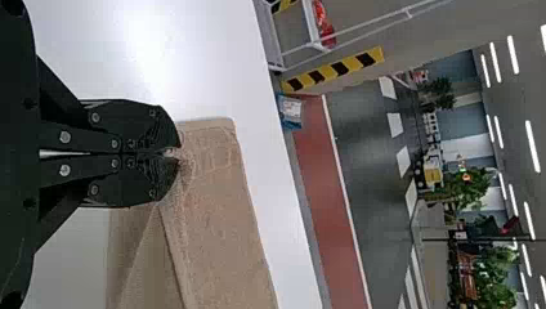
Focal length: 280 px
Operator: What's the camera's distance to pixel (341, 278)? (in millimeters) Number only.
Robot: 2609
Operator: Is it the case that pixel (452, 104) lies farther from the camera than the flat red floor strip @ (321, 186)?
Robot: Yep.
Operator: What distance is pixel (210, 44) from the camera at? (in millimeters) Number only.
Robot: 430
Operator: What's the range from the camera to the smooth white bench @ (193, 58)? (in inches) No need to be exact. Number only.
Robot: 16
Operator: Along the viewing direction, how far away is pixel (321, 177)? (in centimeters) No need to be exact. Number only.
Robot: 263
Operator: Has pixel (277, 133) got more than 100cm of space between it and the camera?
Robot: Nope.
